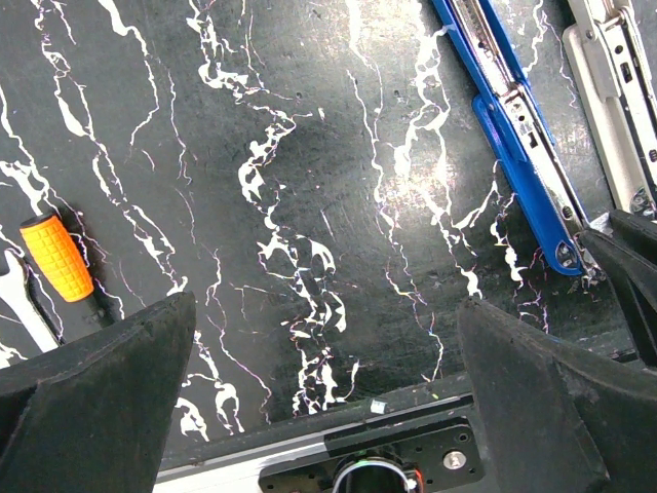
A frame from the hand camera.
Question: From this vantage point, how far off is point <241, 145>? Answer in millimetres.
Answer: 304

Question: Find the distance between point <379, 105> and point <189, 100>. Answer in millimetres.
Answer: 126

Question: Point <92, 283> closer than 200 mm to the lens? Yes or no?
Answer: no

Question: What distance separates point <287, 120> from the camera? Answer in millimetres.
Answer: 298

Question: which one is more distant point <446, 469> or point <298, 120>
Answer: point <446, 469>

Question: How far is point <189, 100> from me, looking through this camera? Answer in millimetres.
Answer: 294

